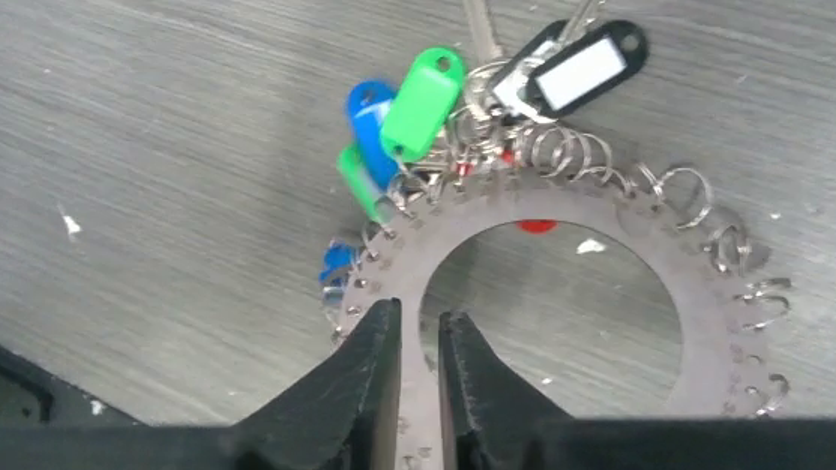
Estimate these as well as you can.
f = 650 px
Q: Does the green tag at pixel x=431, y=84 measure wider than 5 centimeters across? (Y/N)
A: N
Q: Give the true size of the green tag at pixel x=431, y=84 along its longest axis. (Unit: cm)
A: approximately 4.8 centimeters
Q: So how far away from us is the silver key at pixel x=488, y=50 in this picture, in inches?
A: approximately 10.1 inches
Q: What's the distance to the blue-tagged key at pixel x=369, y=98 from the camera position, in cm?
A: approximately 27.1 centimeters
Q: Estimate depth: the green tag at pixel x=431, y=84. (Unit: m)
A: approximately 0.254 meters
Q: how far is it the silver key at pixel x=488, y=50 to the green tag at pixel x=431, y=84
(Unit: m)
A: approximately 0.027 meters
